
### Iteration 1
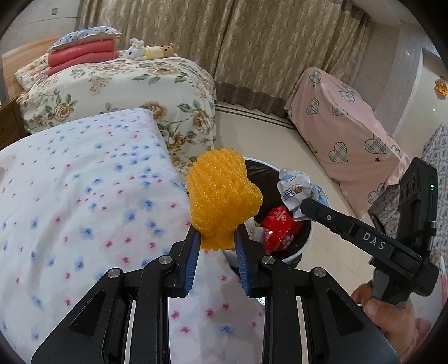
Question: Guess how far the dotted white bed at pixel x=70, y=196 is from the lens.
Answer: 6.4in

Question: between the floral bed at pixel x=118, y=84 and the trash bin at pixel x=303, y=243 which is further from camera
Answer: The floral bed

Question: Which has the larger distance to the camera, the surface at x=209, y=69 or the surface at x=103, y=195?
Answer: The surface at x=209, y=69


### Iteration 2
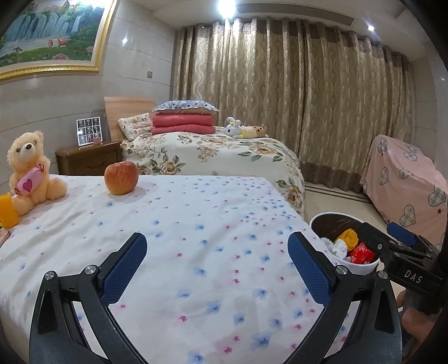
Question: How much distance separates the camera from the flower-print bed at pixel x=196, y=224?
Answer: 11.7in

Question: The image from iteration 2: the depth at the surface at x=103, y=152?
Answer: 45.8in

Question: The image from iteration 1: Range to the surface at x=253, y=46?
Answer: 55.4in

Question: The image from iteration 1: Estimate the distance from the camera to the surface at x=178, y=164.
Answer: 37.2in

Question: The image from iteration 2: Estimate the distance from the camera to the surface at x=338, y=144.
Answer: 66.6in

